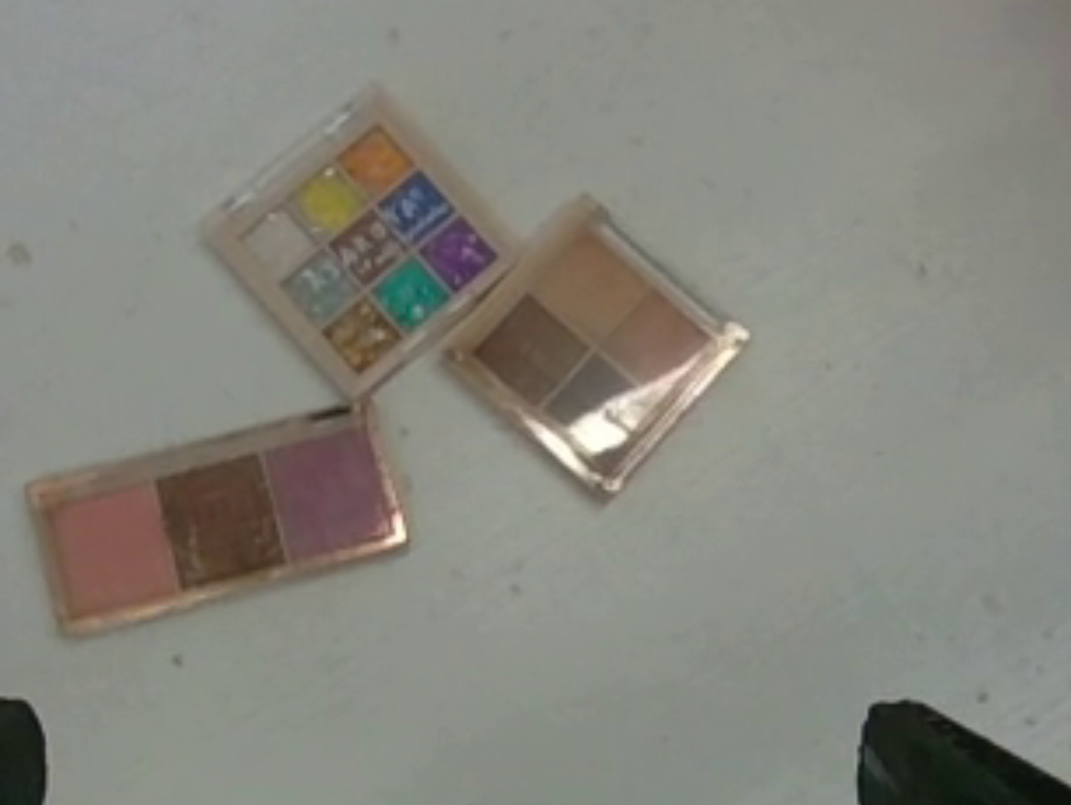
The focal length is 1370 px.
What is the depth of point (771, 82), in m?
0.429
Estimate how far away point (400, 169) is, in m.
0.417
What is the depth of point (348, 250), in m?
0.413
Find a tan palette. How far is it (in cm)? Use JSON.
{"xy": [596, 351], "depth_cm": 41.4}
